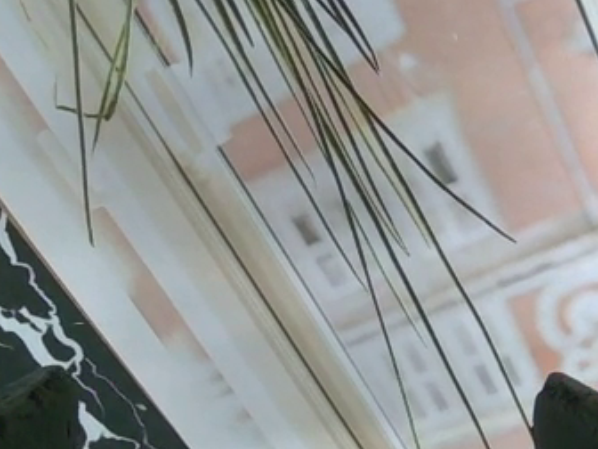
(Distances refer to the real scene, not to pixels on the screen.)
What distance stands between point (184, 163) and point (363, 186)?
51mm

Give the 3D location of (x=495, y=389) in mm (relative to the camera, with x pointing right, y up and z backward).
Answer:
(61, -51, -234)

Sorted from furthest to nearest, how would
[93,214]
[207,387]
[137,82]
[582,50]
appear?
[207,387], [93,214], [137,82], [582,50]

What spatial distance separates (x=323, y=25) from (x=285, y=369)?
0.354 feet

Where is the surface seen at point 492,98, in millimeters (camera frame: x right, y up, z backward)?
(49, 32, -198)

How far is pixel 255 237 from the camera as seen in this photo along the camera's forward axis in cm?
22.7

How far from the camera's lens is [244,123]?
21.3 centimetres

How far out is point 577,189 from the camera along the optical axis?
203 millimetres

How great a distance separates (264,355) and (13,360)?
9.3 cm

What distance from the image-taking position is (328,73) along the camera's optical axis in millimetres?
203

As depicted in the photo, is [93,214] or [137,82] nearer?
[137,82]

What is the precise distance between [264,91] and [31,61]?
66 mm

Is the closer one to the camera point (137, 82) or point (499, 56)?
point (499, 56)

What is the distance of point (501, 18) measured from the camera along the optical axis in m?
0.189

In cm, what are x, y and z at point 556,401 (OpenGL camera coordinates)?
(4.5, -3.1, -13.2)

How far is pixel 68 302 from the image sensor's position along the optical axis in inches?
10.02

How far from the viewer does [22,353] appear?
0.268 metres

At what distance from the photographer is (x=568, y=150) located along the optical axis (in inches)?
7.85

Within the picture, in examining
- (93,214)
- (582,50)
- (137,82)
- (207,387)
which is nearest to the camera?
(582,50)

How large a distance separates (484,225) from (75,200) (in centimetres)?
12.0

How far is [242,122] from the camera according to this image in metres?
0.213

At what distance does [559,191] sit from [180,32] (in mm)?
108

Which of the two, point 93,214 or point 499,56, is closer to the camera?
point 499,56
